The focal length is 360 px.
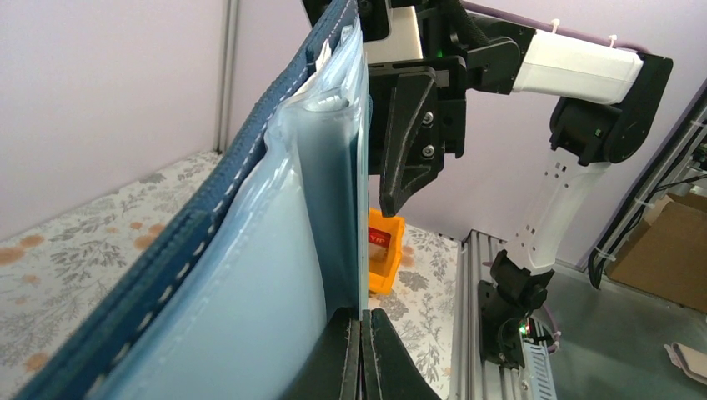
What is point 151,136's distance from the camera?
764 millimetres

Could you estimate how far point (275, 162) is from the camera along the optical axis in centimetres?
7.0

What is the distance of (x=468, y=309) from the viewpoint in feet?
2.21

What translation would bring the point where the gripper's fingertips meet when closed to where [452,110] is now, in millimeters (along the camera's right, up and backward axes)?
(59, 90, -131)

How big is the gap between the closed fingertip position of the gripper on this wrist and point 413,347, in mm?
519

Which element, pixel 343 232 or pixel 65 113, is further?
pixel 65 113

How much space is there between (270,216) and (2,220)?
0.70 m

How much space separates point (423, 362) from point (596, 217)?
58.6 centimetres

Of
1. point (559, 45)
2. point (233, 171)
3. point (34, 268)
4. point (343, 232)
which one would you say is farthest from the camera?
point (34, 268)

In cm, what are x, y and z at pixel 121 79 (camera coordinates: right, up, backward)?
(-42.0, 21.4, -64.2)

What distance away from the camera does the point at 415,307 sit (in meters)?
0.65

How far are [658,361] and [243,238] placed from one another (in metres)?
0.89

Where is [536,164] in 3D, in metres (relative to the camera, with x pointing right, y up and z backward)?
(0.419, 0.079, -0.828)

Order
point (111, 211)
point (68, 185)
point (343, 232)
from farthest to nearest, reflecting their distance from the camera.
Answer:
point (111, 211), point (68, 185), point (343, 232)

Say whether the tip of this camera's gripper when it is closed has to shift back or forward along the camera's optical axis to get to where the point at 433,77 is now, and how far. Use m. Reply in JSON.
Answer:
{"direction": "forward", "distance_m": 0.096}

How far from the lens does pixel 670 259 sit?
0.82 meters

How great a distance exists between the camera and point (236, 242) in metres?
0.06

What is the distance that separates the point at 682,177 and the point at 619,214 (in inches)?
5.22

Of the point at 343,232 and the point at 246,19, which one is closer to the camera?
the point at 343,232

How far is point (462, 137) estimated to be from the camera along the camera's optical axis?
0.768ft

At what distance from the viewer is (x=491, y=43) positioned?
27.3 cm

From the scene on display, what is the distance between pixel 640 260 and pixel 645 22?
0.52 m

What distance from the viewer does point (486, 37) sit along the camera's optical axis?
276mm

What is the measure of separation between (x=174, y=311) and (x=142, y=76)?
0.78 meters

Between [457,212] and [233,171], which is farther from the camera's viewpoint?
[457,212]

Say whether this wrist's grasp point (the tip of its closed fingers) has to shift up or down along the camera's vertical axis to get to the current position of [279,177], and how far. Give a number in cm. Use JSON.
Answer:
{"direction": "up", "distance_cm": 3.9}

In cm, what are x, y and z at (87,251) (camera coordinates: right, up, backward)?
(-42.6, -8.3, -56.8)
